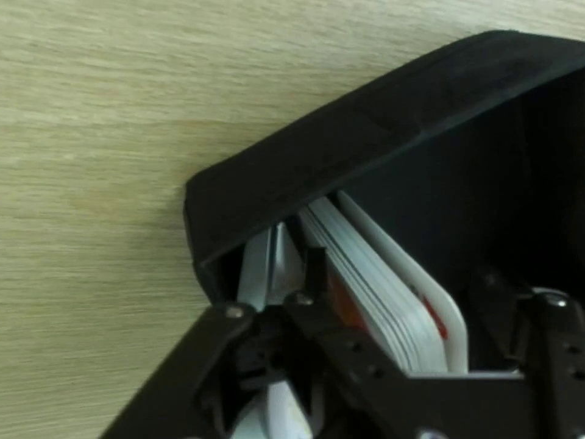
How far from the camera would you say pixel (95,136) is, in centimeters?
About 17.8 centimeters

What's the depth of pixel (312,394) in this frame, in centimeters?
About 11.0 centimeters

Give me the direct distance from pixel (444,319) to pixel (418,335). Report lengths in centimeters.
About 1.2 centimeters

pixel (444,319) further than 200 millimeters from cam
No

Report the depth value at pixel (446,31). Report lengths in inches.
About 7.6 inches

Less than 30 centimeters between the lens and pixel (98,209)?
Yes

